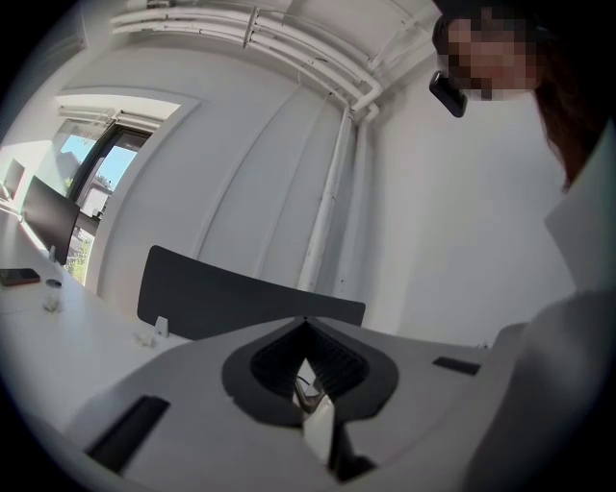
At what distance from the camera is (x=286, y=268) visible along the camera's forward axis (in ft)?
2.456

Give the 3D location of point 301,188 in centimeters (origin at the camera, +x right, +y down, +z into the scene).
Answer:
(-4.1, -34.2, 84.4)

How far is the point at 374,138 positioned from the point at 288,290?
1875 millimetres

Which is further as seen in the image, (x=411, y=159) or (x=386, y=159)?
(x=386, y=159)

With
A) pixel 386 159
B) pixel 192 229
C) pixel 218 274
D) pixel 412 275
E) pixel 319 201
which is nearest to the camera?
pixel 218 274

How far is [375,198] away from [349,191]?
0.299 m

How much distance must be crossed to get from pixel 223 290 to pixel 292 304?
0.214 m

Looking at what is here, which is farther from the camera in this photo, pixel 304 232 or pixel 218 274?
pixel 304 232

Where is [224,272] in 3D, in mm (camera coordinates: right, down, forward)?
(-242, 79, 381)

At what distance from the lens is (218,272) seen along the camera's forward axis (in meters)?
0.373

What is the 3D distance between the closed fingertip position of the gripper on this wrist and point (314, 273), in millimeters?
599

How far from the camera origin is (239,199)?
66.9cm

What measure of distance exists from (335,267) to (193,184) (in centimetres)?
87.1

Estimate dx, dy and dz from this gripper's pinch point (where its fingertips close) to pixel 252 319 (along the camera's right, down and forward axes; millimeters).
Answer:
(-178, 174, 286)

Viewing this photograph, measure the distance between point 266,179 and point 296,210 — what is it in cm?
24.9

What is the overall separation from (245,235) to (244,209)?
0.132 m

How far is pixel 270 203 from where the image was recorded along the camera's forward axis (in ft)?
2.448

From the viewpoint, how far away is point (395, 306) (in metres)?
0.720

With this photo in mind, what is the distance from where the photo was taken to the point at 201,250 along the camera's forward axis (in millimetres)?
569

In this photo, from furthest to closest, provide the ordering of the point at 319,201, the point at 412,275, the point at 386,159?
the point at 386,159
the point at 319,201
the point at 412,275

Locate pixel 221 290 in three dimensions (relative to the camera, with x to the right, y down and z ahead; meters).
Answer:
(-0.250, 0.132, 0.372)

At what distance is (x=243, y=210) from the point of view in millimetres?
675

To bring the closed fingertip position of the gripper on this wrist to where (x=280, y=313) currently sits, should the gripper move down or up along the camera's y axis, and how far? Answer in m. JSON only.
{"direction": "down", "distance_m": 0.166}

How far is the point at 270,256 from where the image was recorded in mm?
718

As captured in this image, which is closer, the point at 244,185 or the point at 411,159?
the point at 244,185

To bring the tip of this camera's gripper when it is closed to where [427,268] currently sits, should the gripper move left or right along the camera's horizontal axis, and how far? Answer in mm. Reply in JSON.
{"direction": "right", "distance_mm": 623}

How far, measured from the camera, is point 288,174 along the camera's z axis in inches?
31.93
